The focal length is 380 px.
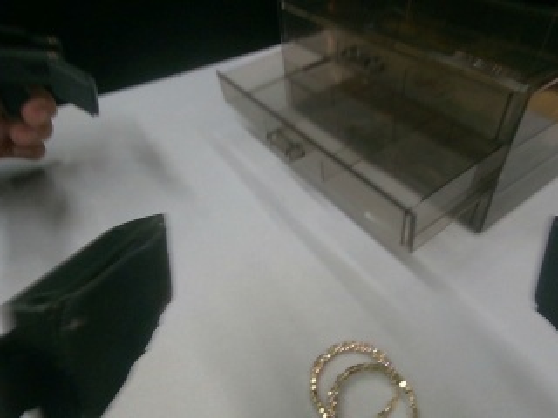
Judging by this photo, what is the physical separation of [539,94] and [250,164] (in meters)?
0.219

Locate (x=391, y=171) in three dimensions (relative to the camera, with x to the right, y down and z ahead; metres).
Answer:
(0.089, -0.029, 0.291)

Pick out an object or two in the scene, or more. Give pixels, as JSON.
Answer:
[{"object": "hoops", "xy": [363, 385]}]

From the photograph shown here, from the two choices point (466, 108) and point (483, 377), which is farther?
point (466, 108)

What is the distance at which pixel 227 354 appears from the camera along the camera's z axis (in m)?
0.208

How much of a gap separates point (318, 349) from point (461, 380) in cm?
7.4

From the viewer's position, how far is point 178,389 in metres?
0.197

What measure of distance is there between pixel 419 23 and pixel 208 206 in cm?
26.1

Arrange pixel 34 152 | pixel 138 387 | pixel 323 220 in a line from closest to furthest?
1. pixel 138 387
2. pixel 323 220
3. pixel 34 152

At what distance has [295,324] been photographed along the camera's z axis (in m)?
0.216

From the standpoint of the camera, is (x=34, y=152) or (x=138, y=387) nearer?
(x=138, y=387)

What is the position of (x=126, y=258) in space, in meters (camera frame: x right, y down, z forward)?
(-0.028, 0.009, 0.072)

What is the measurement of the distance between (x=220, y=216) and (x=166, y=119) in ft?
0.558

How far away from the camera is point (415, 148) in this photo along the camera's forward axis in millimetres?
257

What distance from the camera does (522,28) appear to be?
276 mm

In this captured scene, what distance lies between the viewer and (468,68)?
19.8cm

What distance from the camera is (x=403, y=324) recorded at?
0.207 m

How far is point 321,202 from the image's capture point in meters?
0.287
